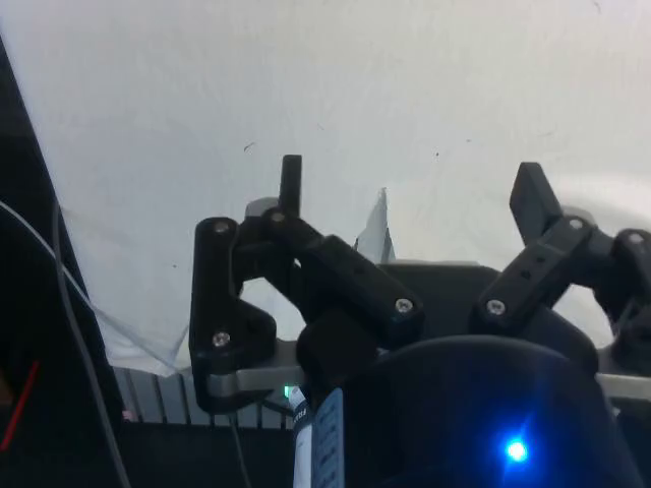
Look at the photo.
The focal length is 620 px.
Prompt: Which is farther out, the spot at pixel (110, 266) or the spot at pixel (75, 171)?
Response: The spot at pixel (110, 266).

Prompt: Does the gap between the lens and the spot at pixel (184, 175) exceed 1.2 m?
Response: No.

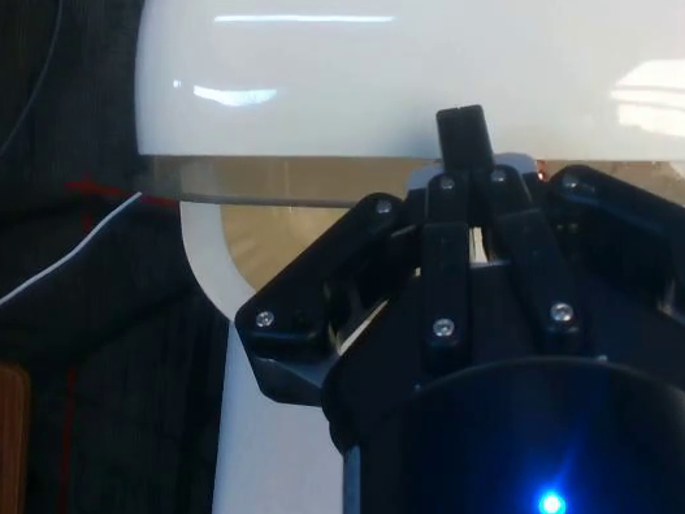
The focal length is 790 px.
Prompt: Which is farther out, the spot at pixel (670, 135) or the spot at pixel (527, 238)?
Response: The spot at pixel (670, 135).

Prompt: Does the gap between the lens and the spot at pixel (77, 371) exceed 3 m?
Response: No.

